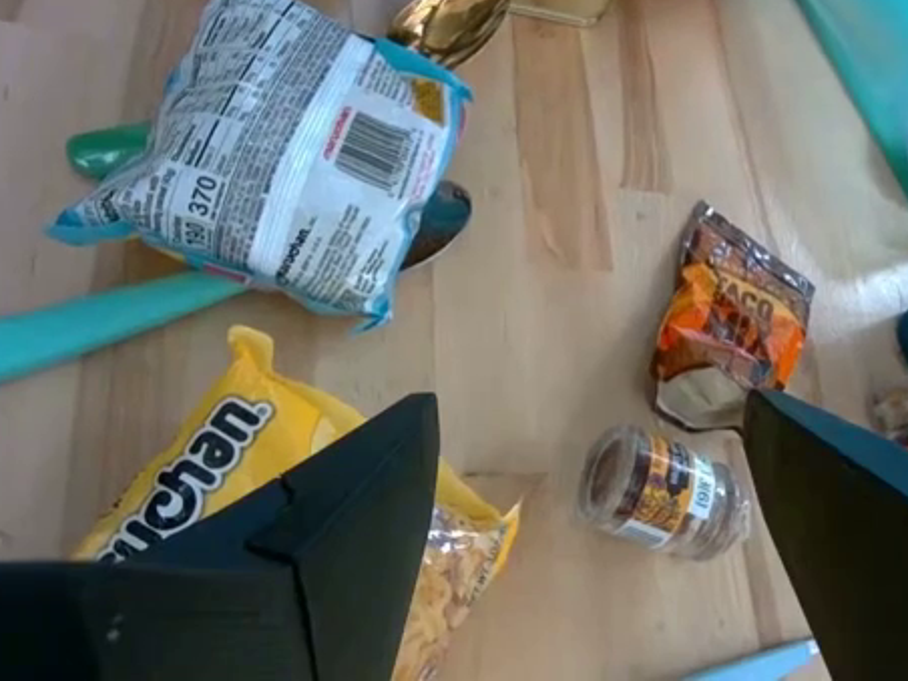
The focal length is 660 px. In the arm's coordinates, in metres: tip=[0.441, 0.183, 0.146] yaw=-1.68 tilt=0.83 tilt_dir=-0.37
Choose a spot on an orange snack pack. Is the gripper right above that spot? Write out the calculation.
Orange snack pack: at (730, 310)
Going straight down, the gripper lands at: (473, 521)
Offset right in the picture ≈ 0.118 m
Offset up in the picture ≈ 0.101 m
Picture right, in the arm's axes = (cos(yaw), sin(yaw)) = (cos(-1.68), sin(-1.68)) = (-0.109, -0.994)
Picture up, in the arm's axes = (-sin(yaw), cos(yaw)) = (0.994, -0.109)
Move = offset right × picture right + offset up × picture up = 0.118 × (-0.109, -0.994) + 0.101 × (0.994, -0.109) = (0.088, -0.128) m
Target = tip + move = (0.441, 0.183) + (0.088, -0.128) = (0.529, 0.055) m
Length of the move = √(0.088² + (-0.128)²) = 0.155 m
Lined up (within 0.02 m)? 0.155 ≥ 0.02, so no
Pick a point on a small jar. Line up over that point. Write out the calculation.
Small jar: at (665, 491)
Going straight down, the gripper lands at: (473, 521)
Offset right in the picture ≈ 0.068 m
Offset up in the picture ≈ 0.012 m
Picture right, in the arm's axes = (cos(yaw), sin(yaw)) = (cos(-1.68), sin(-1.68)) = (-0.109, -0.994)
Picture up, in the arm's axes = (-sin(yaw), cos(yaw)) = (0.994, -0.109)
Move = offset right × picture right + offset up × picture up = 0.068 × (-0.109, -0.994) + 0.012 × (0.994, -0.109) = (0.005, -0.069) m
Target = tip + move = (0.441, 0.183) + (0.005, -0.069) = (0.446, 0.114) m
Length of the move = √(0.005² + (-0.069)²) = 0.069 m
Lined up to begin with (within 0.02 m)? 0.069 ≥ 0.02, so no
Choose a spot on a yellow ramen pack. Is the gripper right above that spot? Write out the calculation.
Yellow ramen pack: at (207, 459)
Going straight down, the gripper lands at: (473, 521)
Offset right in the picture ≈ -0.081 m
Offset up in the picture ≈ 0.010 m
Picture right, in the arm's axes = (cos(yaw), sin(yaw)) = (cos(-1.68), sin(-1.68)) = (-0.109, -0.994)
Picture up, in the arm's axes = (-sin(yaw), cos(yaw)) = (0.994, -0.109)
Move = offset right × picture right + offset up × picture up = -0.081 × (-0.109, -0.994) + 0.010 × (0.994, -0.109) = (0.019, 0.079) m
Target = tip + move = (0.441, 0.183) + (0.019, 0.079) = (0.460, 0.262) m
Length of the move = √(0.019² + 0.079²) = 0.081 m
Lined up (within 0.02 m)? 0.081 ≥ 0.02, so no
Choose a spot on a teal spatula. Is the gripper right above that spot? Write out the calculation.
Teal spatula: at (87, 330)
Going straight down, the gripper lands at: (473, 521)
Offset right in the picture ≈ -0.132 m
Offset up in the picture ≈ 0.056 m
Picture right, in the arm's axes = (cos(yaw), sin(yaw)) = (cos(-1.68), sin(-1.68)) = (-0.109, -0.994)
Picture up, in the arm's axes = (-sin(yaw), cos(yaw)) = (0.994, -0.109)
Move = offset right × picture right + offset up × picture up = -0.132 × (-0.109, -0.994) + 0.056 × (0.994, -0.109) = (0.070, 0.125) m
Target = tip + move = (0.441, 0.183) + (0.070, 0.125) = (0.511, 0.308) m
Length of the move = √(0.070² + 0.125²) = 0.143 m
Lined up (within 0.02 m)? 0.143 ≥ 0.02, so no
